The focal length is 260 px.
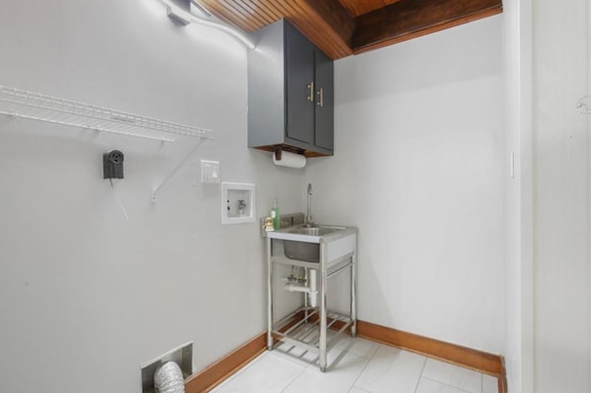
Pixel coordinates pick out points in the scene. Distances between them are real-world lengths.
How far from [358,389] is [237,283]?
95 cm

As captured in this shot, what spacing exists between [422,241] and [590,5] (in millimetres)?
1490

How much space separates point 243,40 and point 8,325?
1753 mm

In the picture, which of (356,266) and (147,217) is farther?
(356,266)

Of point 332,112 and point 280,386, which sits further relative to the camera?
point 332,112

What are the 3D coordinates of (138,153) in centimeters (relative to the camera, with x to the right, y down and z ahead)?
(-73, -20, 119)

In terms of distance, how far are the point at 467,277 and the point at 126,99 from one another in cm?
221

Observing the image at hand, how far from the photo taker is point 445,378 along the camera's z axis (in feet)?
5.26

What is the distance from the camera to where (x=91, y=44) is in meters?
1.04

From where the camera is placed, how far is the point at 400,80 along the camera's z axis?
193cm

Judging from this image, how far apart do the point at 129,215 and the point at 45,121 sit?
0.46 metres

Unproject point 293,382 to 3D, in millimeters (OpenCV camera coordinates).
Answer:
(-13, 1117, 1555)

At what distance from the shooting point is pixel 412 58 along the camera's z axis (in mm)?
1886

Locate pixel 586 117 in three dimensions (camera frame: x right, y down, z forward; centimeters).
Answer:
(68, -19, 62)

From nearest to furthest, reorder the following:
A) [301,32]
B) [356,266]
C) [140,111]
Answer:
1. [140,111]
2. [301,32]
3. [356,266]

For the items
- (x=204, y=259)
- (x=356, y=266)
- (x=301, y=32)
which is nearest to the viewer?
(x=204, y=259)

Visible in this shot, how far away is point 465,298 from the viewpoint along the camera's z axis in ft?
5.74

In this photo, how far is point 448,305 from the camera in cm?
179

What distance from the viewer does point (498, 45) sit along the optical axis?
162cm

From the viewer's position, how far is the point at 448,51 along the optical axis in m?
1.77

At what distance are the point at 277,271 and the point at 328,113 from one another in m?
1.34

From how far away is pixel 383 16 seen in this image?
6.34 feet

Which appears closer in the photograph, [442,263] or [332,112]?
[442,263]
